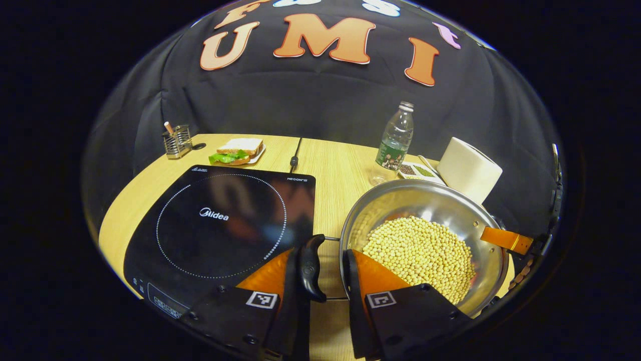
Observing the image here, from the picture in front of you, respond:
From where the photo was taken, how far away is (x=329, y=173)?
1.280ft

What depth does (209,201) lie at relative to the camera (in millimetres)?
207

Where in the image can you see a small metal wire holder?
(177, 141)

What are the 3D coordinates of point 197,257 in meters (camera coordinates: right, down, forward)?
(-0.147, 0.102, 0.127)

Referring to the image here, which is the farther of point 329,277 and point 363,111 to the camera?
point 363,111

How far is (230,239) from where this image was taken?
163 mm

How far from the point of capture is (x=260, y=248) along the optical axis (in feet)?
0.537

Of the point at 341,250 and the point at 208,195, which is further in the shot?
the point at 208,195

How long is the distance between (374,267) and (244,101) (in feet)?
2.211

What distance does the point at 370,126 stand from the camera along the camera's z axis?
1.723 ft

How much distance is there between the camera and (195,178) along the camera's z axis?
244 mm

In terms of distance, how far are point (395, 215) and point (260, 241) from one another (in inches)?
8.44

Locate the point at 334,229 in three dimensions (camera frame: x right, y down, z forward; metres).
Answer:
(0.024, 0.086, 0.246)

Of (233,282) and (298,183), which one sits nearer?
(233,282)

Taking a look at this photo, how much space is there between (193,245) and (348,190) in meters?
0.307

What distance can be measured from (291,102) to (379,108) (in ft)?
1.023

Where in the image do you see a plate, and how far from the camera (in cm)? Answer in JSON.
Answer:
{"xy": [256, 158], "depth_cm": 40.9}

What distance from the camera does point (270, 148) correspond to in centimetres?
48.0

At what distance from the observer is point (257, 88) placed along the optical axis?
1.519 ft
